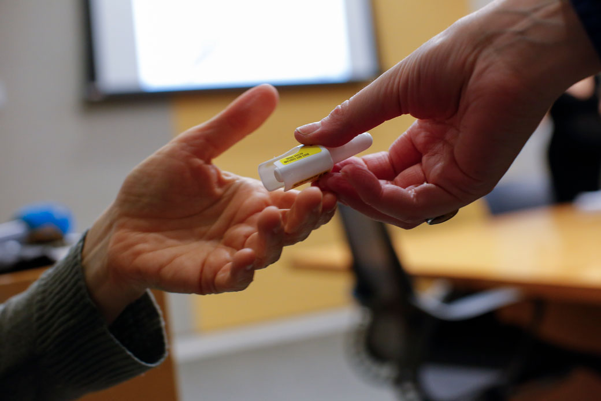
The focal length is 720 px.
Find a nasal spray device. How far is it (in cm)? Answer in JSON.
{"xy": [308, 163], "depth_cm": 35.7}
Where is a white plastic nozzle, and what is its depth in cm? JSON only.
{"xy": [351, 147], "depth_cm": 37.6}
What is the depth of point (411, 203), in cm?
35.8
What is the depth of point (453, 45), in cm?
33.7
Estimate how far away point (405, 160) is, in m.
0.39
